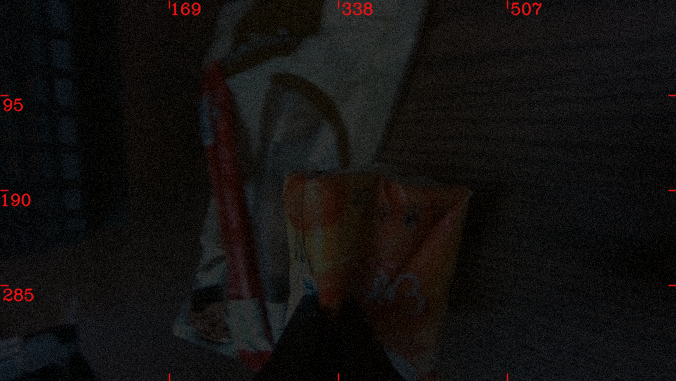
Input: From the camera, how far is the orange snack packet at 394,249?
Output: 98 millimeters.
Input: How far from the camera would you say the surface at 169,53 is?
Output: 292 millimeters.
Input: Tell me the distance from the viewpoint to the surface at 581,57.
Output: 104 millimeters.
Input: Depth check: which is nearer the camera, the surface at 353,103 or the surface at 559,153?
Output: The surface at 559,153.
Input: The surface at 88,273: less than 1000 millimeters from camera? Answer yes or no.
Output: Yes.
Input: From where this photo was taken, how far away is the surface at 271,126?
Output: 157 millimeters.
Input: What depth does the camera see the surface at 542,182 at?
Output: 113 millimeters.
